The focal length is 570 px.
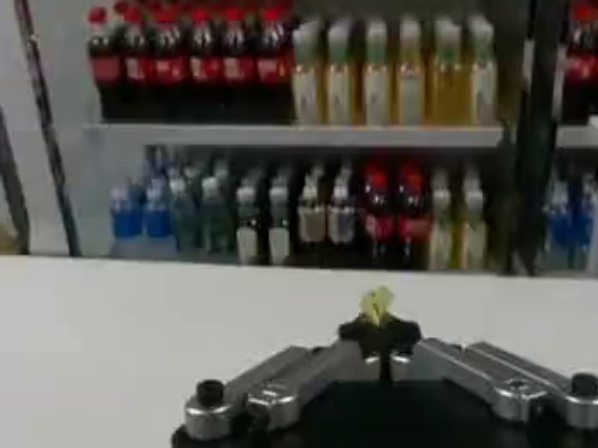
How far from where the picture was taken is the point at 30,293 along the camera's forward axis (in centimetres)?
50.7

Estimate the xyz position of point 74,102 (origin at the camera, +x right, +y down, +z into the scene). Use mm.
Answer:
(-500, -275, 1343)

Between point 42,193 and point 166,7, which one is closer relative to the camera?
point 166,7

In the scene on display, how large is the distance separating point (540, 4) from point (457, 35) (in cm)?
19.9

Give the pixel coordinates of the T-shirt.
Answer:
[376,300]

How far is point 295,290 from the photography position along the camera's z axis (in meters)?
0.48

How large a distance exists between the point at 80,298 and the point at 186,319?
0.334 feet

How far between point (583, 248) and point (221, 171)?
2.738 ft

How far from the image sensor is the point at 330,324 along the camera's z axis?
43.2cm

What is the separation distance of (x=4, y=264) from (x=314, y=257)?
807mm

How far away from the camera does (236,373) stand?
389 millimetres

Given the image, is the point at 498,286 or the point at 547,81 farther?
the point at 547,81

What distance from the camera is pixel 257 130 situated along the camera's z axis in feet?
3.94

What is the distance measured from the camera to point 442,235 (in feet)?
4.04

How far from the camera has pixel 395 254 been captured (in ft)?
4.18

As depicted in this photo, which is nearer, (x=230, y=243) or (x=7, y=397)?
(x=7, y=397)

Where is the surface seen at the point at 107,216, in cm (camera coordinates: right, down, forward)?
(-45.0, -1.9, 141.9)

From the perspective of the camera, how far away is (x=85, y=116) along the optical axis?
1.36 m
